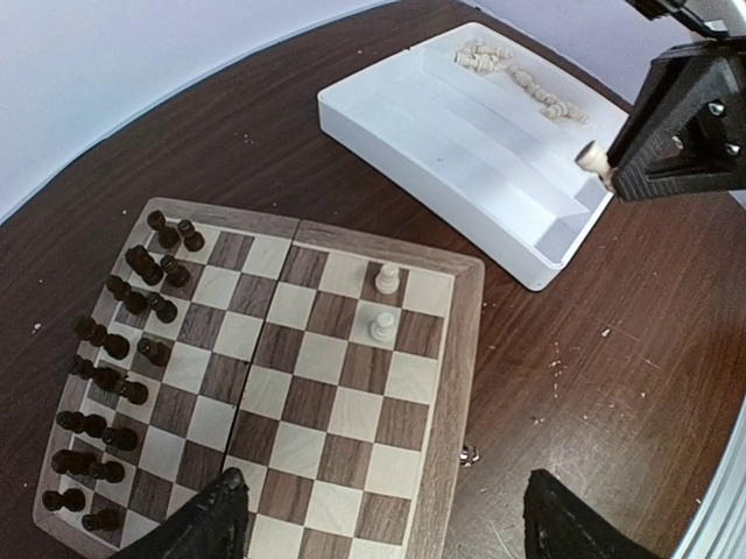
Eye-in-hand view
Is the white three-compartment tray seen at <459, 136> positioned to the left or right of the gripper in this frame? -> Right
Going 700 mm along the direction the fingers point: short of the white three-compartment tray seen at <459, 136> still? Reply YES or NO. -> NO
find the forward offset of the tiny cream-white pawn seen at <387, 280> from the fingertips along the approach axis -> 17.7 cm
